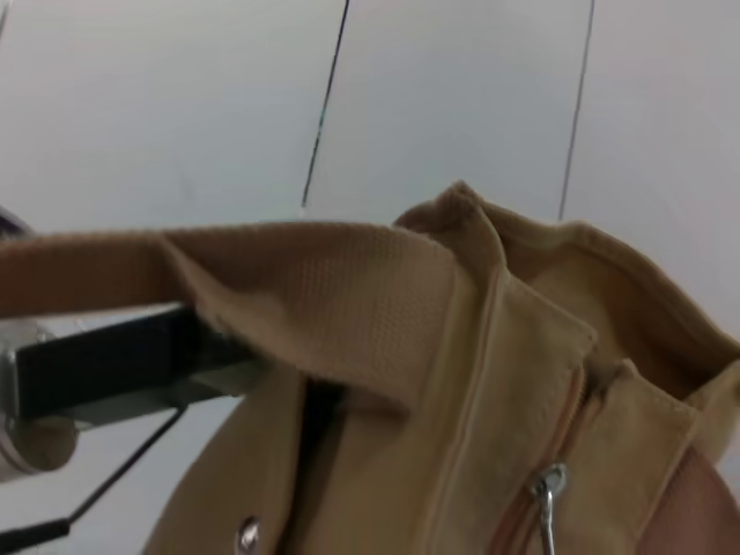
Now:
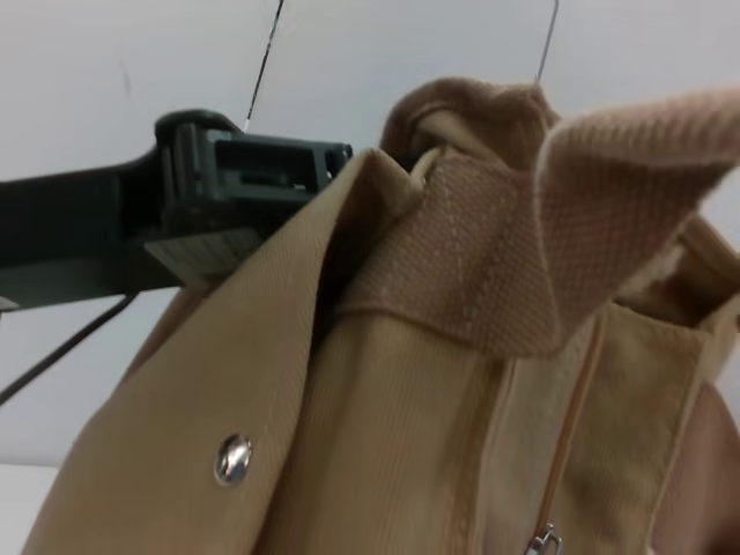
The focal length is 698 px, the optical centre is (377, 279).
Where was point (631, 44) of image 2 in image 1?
[665, 122]
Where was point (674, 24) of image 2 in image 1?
[705, 99]
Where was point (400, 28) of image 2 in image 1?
[441, 127]
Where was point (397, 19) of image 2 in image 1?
[437, 119]
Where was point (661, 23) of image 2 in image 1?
[692, 99]
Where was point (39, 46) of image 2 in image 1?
[118, 181]
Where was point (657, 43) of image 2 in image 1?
[690, 118]
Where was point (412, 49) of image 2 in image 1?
[454, 145]
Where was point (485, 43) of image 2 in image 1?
[522, 134]
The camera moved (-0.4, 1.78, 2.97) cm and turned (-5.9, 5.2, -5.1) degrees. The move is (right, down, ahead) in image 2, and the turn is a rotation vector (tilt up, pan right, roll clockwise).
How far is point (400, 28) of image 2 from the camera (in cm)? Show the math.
Same point in image 1: (441, 127)
Lens distortion: small
Corrected for the turn = (441, 127) rotated by (5.9, -5.2, 5.1) degrees = (395, 54)
Disparity in y = 54 - 28 = 26 px
Pixels from centre = 54 - 279 = -225 px
Depth = (focal length × move down - pixels from centre × move ahead) / disparity = (698 × 1.78 - (-225) × 2.97) / 26 = (1242.44 - (-668.25)) / 26 = 1910.69 / 26 = 73.5 cm
